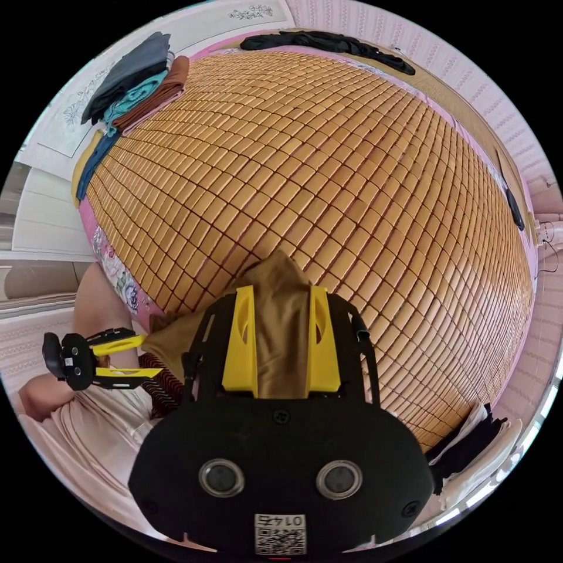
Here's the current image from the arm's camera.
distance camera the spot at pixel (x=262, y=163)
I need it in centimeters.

The spot at pixel (x=262, y=163) sits about 21.1 centimeters away.

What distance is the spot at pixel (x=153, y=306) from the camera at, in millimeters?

Maybe 234 millimeters.

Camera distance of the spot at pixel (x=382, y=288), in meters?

The spot at pixel (x=382, y=288) sits about 0.204 meters away.

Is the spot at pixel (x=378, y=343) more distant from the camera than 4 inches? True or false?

True.

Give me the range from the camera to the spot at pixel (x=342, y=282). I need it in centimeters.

I'd say 20.8 centimeters.

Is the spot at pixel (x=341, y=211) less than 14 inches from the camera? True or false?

True.

